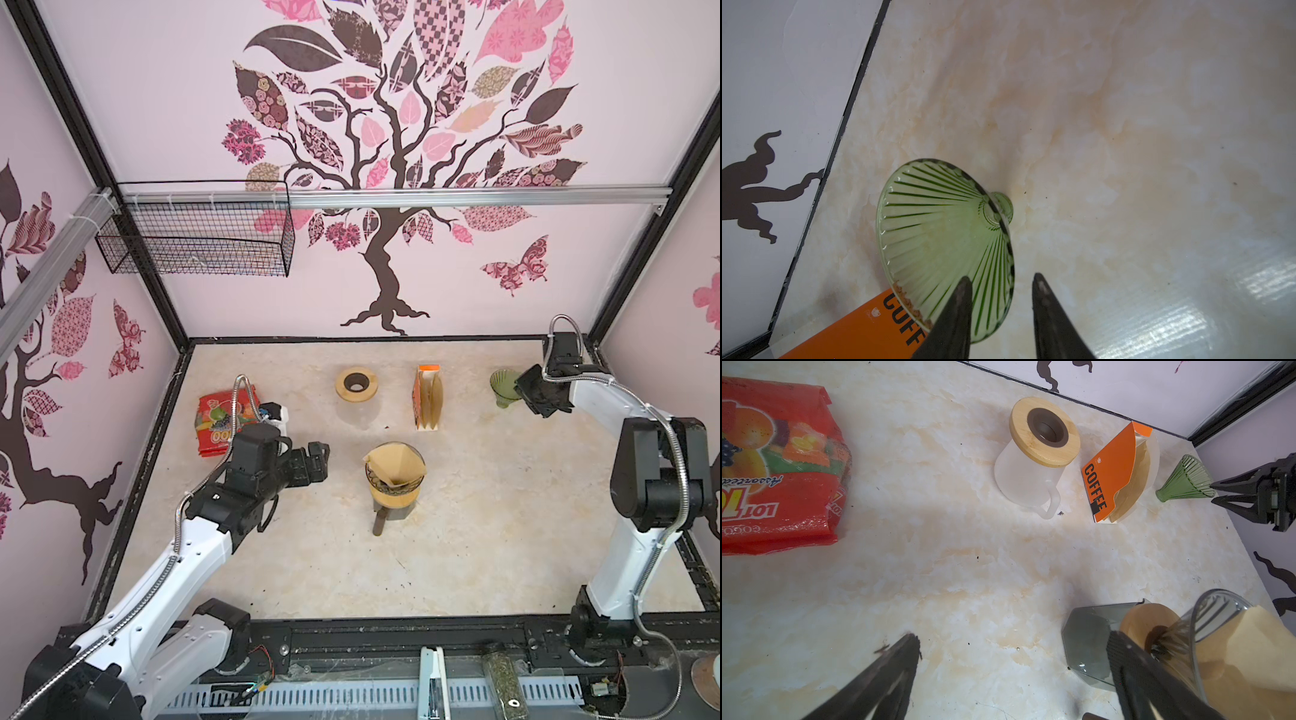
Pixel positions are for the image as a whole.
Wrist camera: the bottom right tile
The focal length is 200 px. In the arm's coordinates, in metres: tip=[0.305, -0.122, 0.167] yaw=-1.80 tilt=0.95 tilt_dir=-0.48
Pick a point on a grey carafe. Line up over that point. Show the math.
Grey carafe: at (1085, 641)
Going straight down, the gripper lands at: (964, 640)
Gap right in the image ≈ 0.134 m
Gap up in the image ≈ -0.002 m
Image right, in the arm's axes = (cos(yaw), sin(yaw)) = (cos(-1.80), sin(-1.80)) = (-0.227, -0.974)
Image up, in the arm's axes = (-sin(yaw), cos(yaw)) = (0.974, -0.227)
Move = gap right × image right + gap up × image up = 0.134 × (-0.227, -0.974) + (-0.002) × (0.974, -0.227) = (-0.032, -0.130) m
Target = tip + move = (0.305, -0.122) + (-0.032, -0.130) = (0.273, -0.252) m
Distance to move = √((-0.032)² + (-0.130)²) = 0.134 m
Lined up before moving (within 0.02 m)? 0.134 ≥ 0.02, so no
